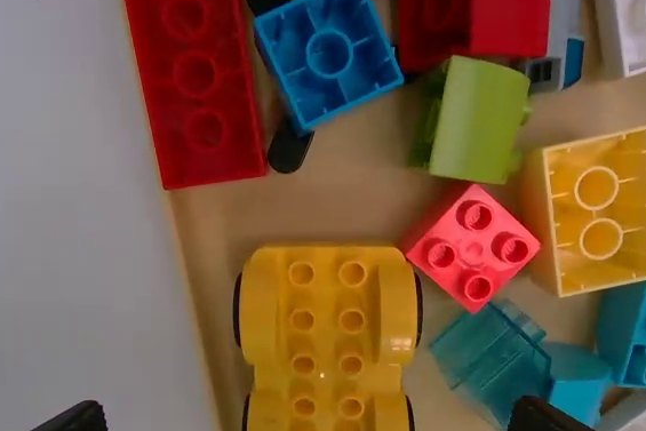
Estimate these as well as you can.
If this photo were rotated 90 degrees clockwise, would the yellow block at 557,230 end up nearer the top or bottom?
bottom
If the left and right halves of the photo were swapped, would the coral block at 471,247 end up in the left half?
yes
